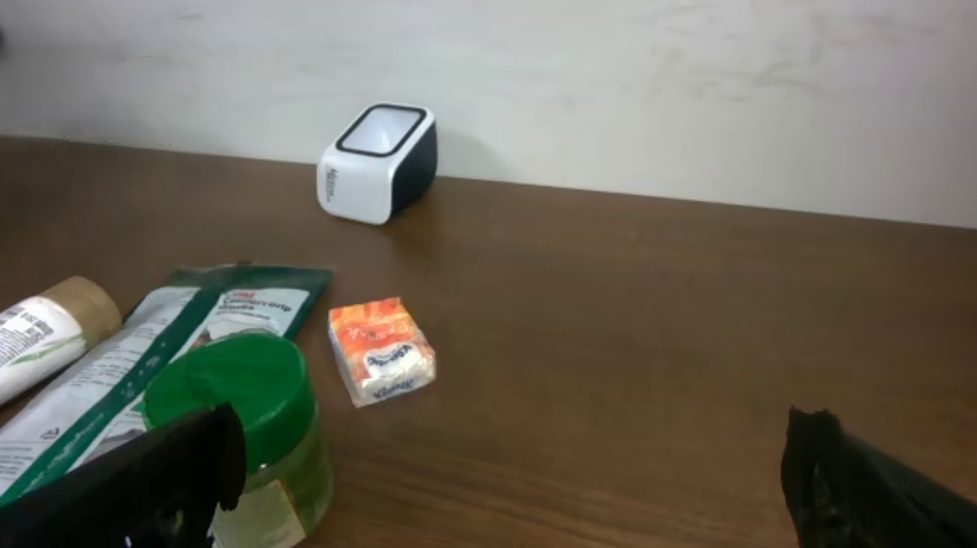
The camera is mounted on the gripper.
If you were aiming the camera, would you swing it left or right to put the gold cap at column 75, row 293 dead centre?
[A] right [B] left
B
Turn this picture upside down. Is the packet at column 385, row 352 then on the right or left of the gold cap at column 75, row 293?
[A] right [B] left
B
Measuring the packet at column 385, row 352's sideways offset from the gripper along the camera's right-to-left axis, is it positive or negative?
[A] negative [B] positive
B
